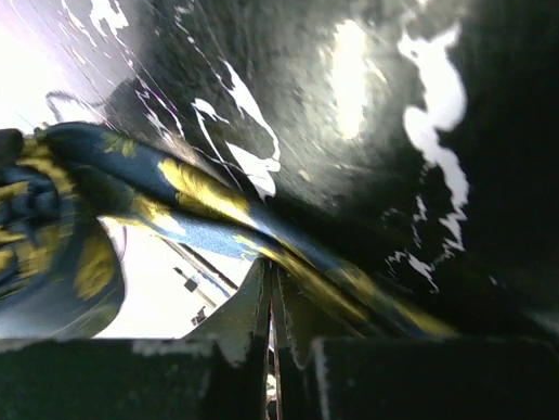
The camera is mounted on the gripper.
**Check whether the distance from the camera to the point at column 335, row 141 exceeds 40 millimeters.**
yes

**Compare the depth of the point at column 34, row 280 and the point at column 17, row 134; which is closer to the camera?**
the point at column 34, row 280

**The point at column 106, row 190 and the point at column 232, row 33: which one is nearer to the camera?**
the point at column 232, row 33

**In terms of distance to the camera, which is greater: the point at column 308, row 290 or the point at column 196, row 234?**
the point at column 196, row 234

